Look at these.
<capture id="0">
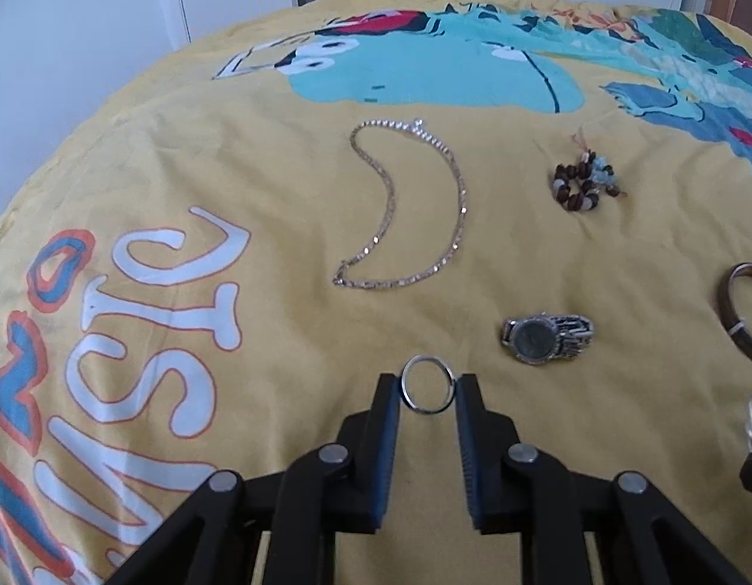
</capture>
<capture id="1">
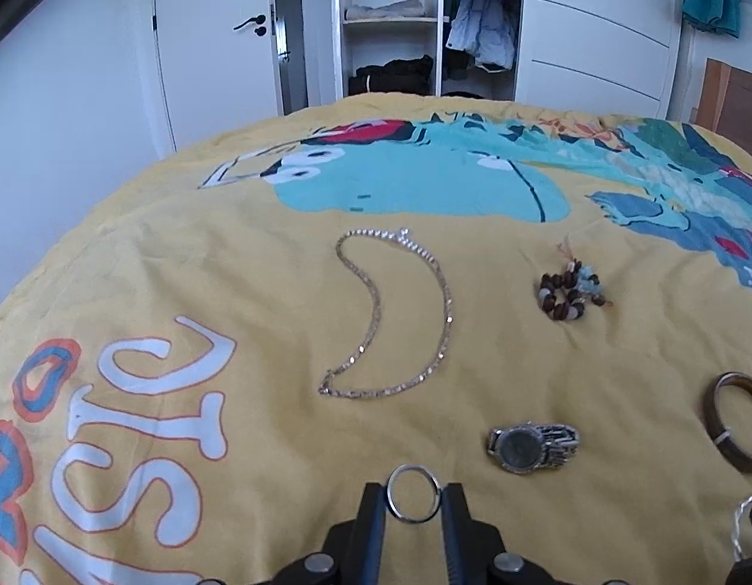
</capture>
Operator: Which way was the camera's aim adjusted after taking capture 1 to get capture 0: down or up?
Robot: down
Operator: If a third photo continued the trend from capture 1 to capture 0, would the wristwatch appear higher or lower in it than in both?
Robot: higher
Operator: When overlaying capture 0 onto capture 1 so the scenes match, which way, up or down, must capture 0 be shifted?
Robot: down
